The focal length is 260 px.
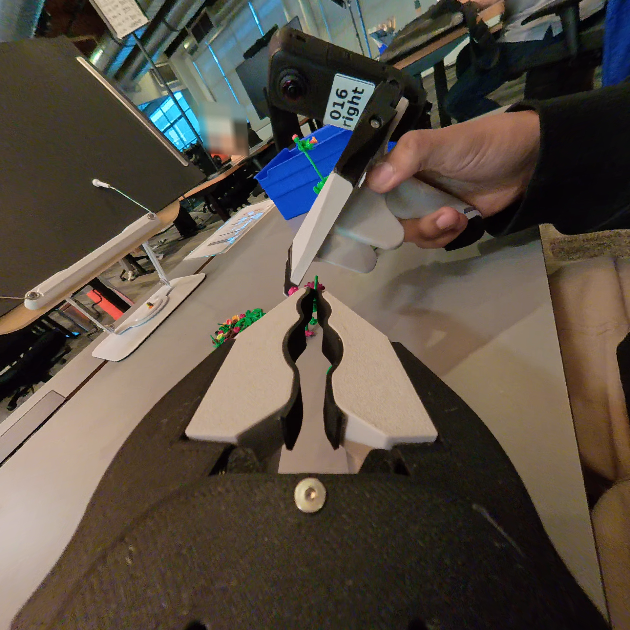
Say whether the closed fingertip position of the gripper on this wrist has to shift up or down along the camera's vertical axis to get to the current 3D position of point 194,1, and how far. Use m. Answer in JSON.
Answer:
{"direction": "up", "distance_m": 5.083}

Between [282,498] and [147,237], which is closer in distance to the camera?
[282,498]

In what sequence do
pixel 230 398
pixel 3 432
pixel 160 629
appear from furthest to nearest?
pixel 3 432, pixel 230 398, pixel 160 629

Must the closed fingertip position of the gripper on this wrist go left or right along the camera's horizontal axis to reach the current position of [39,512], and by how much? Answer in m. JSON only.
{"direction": "left", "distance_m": 0.265}

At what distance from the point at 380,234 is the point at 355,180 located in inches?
1.36

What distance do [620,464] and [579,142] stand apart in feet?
0.594

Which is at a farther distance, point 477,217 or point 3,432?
point 3,432

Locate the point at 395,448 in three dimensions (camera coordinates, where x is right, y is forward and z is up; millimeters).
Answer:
(19, 63, -32)

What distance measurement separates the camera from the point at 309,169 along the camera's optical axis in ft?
1.578

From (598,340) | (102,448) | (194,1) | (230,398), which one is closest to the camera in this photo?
(230,398)

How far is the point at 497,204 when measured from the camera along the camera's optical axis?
7.68 inches

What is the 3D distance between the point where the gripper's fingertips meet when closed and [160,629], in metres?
0.131

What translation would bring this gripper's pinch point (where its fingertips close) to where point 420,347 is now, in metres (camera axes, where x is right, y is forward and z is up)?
(0.079, 0.045, -0.039)

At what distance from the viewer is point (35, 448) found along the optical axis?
0.349m

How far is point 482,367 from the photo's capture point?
0.550 ft

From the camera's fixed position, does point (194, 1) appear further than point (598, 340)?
Yes

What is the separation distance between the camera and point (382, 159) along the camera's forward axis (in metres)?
0.164

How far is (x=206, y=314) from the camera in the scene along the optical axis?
413mm

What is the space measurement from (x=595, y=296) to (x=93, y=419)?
0.518 m

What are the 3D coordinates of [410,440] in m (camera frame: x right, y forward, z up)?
(0.023, 0.064, -0.030)

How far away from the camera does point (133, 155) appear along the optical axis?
44.5cm

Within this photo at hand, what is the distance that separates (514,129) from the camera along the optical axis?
6.37 inches

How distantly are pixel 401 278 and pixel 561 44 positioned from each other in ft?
5.754

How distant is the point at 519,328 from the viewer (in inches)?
6.86

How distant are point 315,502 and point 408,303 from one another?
207 millimetres

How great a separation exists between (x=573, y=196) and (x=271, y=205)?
2.163ft

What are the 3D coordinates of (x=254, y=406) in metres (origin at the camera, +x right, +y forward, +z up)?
(-0.016, 0.072, -0.025)
